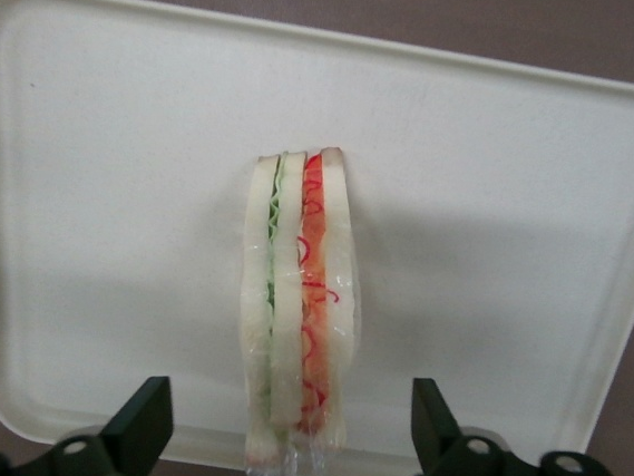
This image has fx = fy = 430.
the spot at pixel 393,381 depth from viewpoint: 10.5 inches.
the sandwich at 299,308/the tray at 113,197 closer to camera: The sandwich.
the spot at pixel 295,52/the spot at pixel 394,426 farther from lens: The spot at pixel 394,426.
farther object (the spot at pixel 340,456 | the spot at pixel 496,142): The spot at pixel 340,456.
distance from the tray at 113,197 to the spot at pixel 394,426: 8.7 inches.
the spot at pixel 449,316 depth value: 10.0 inches.
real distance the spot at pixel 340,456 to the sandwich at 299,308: 6.1 inches.
